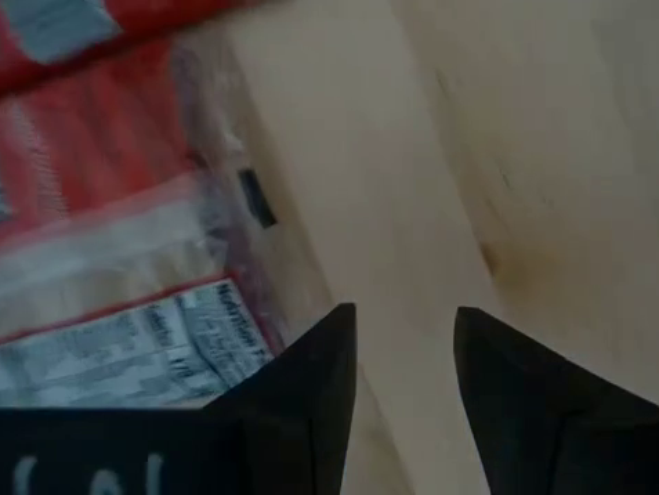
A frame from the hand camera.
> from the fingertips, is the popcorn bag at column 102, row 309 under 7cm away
No
